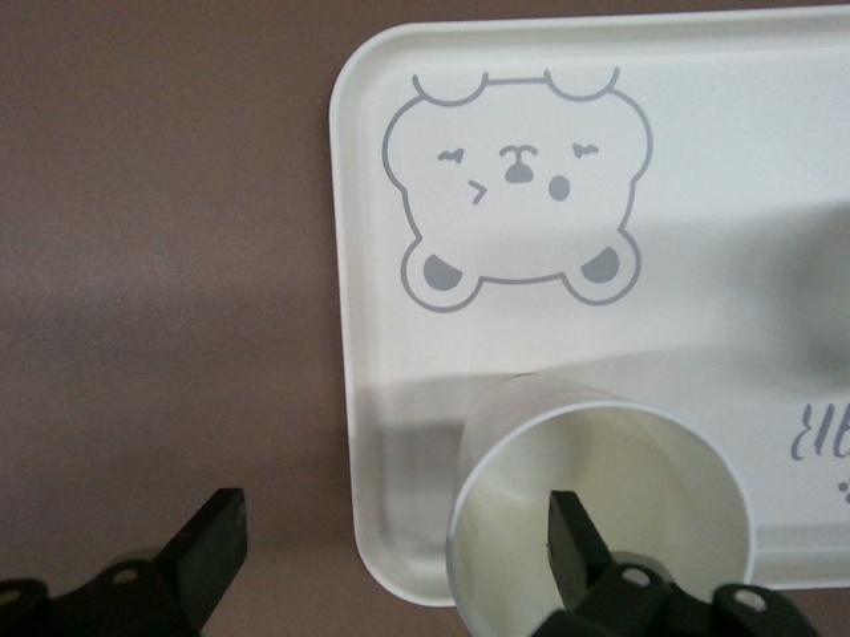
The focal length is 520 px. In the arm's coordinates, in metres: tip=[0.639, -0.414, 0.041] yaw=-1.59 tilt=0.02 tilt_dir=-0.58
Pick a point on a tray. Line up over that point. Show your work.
Tray: at (598, 199)
Spot straight below the gripper: (402, 470)
Offset right in the image ≈ 0.078 m
Offset up in the image ≈ 0.107 m
Image right, in the arm's axes = (cos(yaw), sin(yaw)) = (cos(-1.59), sin(-1.59)) = (-0.019, -1.000)
Image up, in the arm's axes = (-sin(yaw), cos(yaw)) = (1.000, -0.019)
Move = offset right × image right + offset up × image up = 0.078 × (-0.019, -1.000) + 0.107 × (1.000, -0.019) = (0.106, -0.080) m
Goal = tip + move = (0.639, -0.414) + (0.106, -0.080) = (0.745, -0.494) m
Distance to move = √(0.106² + (-0.080)²) = 0.133 m
Lined up before the move (within 0.02 m)? 0.133 ≥ 0.02, so no
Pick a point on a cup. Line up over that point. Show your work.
Cup: at (659, 491)
Spot straight below the gripper: (402, 470)
Offset right in the image ≈ 0.091 m
Offset up in the image ≈ 0.001 m
Image right, in the arm's axes = (cos(yaw), sin(yaw)) = (cos(-1.59), sin(-1.59)) = (-0.019, -1.000)
Image up, in the arm's axes = (-sin(yaw), cos(yaw)) = (1.000, -0.019)
Move = offset right × image right + offset up × image up = 0.091 × (-0.019, -1.000) + 0.001 × (1.000, -0.019) = (-0.001, -0.091) m
Goal = tip + move = (0.639, -0.414) + (-0.001, -0.091) = (0.638, -0.505) m
Distance to move = √((-0.001)² + (-0.091)²) = 0.091 m
Lined up before the move (within 0.02 m)? 0.091 ≥ 0.02, so no
